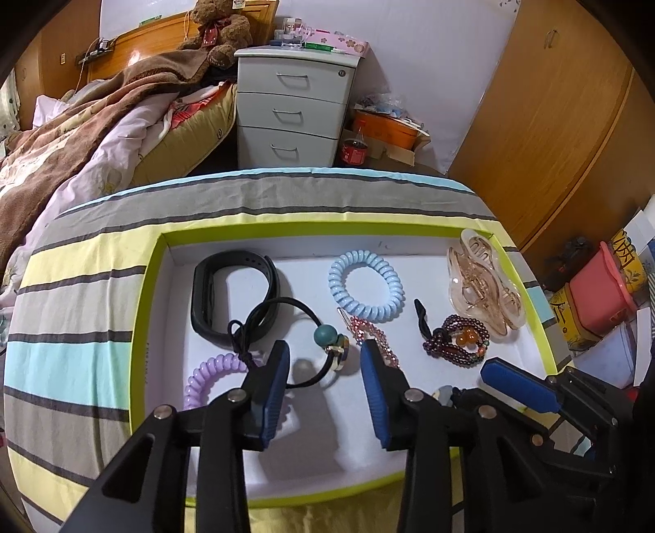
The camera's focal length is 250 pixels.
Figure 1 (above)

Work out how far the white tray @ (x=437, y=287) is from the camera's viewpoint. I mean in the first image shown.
18.8 centimeters.
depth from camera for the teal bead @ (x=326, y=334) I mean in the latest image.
13.6 centimeters.
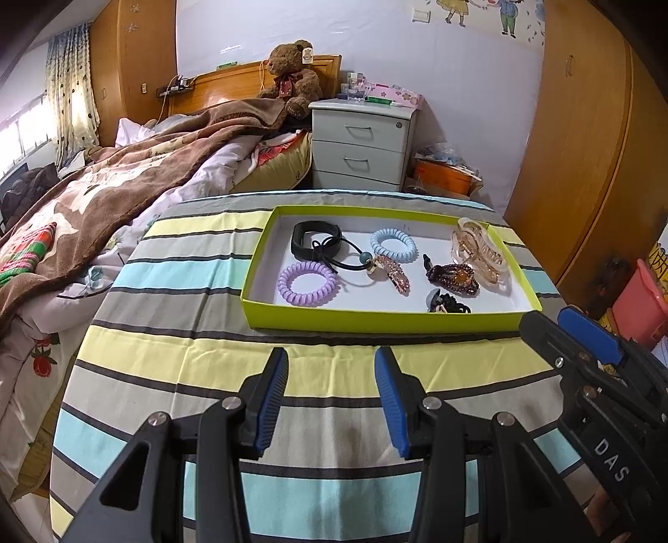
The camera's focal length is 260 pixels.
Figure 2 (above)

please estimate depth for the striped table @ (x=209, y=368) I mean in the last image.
17.8 centimeters.
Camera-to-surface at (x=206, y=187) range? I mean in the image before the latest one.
20.8 centimeters.
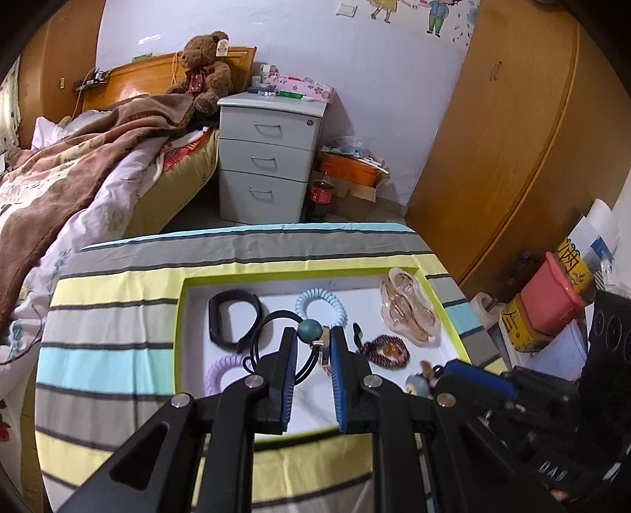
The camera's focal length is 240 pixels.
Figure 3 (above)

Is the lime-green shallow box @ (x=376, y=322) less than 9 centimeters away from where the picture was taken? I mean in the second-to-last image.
No.
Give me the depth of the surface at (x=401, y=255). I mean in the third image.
35.5 centimeters.
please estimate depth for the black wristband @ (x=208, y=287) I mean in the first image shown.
13.9 centimeters.
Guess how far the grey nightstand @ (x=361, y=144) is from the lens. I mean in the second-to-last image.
88.5 centimeters.
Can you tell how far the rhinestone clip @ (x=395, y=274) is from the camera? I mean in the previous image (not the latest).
24.7 centimeters.
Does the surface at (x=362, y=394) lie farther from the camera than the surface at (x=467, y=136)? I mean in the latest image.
No.
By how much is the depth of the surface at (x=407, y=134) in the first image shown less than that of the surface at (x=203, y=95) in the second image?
37.5 centimeters.
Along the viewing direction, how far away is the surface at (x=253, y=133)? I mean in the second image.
80.8 centimeters.
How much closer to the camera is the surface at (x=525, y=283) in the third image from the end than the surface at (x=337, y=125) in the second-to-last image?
64.0 centimeters.
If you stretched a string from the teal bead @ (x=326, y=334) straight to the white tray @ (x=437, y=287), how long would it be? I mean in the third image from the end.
10.6 centimeters.
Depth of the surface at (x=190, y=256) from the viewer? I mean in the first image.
15.2 centimeters.
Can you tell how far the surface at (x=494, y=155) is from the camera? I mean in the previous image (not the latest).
102.7 centimeters.
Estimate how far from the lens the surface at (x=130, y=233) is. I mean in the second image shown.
41.4 centimeters.
